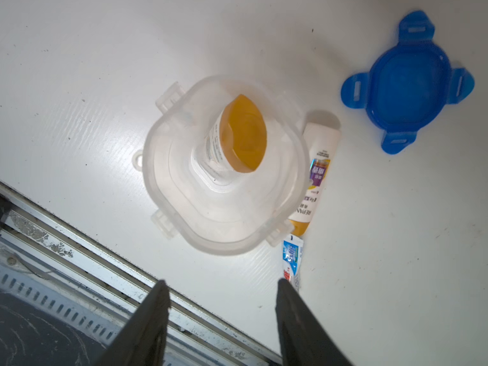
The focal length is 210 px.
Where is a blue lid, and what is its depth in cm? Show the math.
Location: (407, 88)
Edge pixels: (381, 55), (434, 117)
Apparent size = √((434 - 381)² + (117 - 55)²) = 82 px
Actual size ≈ 8.7 cm
Distance from the camera = focal length × actual size / apparent size = 210 × 8.7 / 82 = 22.3 cm
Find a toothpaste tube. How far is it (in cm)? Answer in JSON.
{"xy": [292, 242], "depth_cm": 27.1}
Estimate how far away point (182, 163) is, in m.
0.24
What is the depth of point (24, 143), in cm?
23.4
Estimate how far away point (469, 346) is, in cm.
33.9
